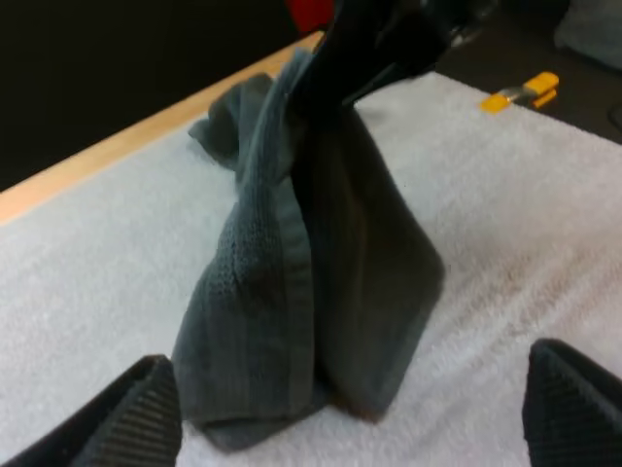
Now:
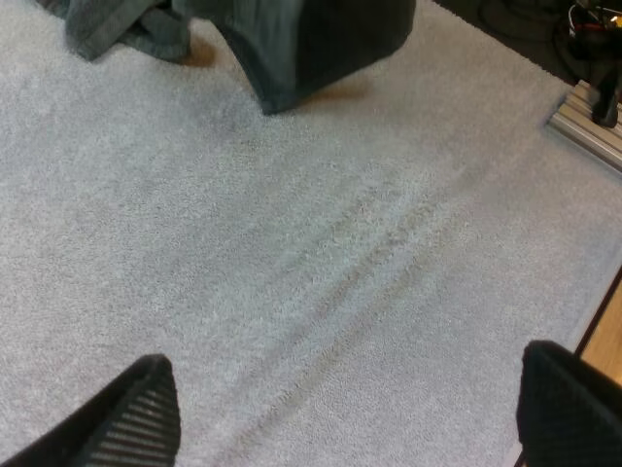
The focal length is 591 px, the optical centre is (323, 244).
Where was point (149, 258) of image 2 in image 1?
hidden
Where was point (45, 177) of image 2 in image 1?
hidden
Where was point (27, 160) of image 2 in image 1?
hidden
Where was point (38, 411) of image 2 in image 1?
out of view
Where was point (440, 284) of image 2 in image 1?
hidden
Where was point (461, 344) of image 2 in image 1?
hidden
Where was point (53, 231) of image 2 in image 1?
hidden
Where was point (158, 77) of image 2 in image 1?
hidden
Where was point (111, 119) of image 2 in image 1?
hidden
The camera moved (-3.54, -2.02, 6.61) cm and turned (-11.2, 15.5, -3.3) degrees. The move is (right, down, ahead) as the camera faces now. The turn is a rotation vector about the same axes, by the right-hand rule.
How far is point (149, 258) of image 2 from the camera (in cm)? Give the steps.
Same point in image 1: hidden, so can't triangulate
Estimated depth ≈ 41.8 cm
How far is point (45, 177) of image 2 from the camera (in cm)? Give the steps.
Same point in image 1: hidden, so can't triangulate
Estimated depth ≈ 43.7 cm
